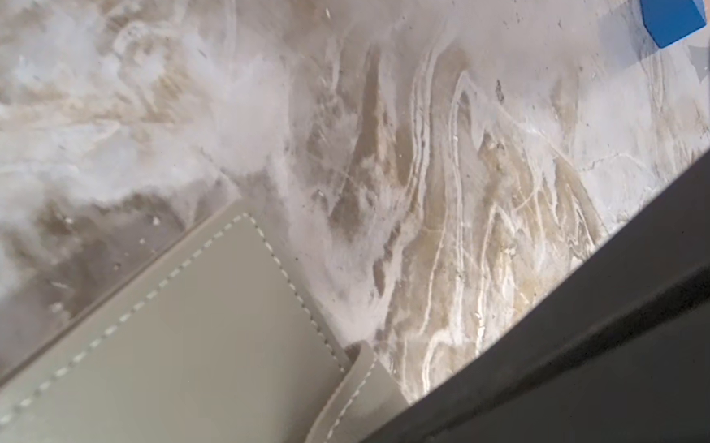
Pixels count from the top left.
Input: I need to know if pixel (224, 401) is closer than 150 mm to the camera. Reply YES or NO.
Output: YES
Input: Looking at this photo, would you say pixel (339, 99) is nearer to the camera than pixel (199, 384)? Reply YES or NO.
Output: NO
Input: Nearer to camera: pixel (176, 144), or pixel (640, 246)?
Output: Looking at pixel (176, 144) and pixel (640, 246), the camera sits closer to pixel (640, 246).
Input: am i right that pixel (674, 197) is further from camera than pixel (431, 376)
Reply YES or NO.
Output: NO
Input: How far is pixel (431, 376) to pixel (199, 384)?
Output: distance from pixel (431, 376) to pixel (199, 384) is roughly 88 mm
